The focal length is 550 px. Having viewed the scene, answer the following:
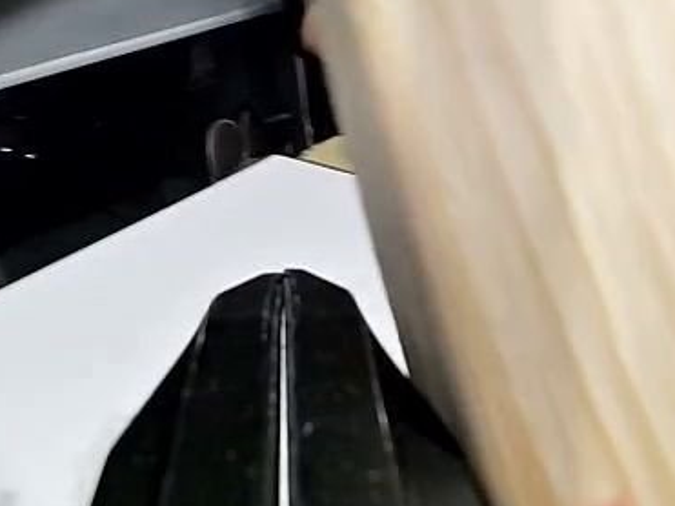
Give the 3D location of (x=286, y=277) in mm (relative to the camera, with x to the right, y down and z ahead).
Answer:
(-9, 4, 95)

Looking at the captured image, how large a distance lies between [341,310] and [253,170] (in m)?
0.57

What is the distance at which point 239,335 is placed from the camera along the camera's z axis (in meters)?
0.07

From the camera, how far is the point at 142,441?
6.2 centimetres

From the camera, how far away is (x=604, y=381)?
0.228 ft

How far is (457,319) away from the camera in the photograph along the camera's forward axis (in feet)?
0.23

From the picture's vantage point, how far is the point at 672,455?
0.230ft

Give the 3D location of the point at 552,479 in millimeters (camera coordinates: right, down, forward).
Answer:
(25, 27, 68)

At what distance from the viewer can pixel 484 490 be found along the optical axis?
6.9 centimetres

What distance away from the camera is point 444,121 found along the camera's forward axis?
0.07 metres

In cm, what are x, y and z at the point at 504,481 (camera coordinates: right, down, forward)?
(2.0, 2.7, 6.8)

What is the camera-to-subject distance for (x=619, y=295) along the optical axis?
0.232 feet

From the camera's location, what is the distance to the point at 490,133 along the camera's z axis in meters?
0.07
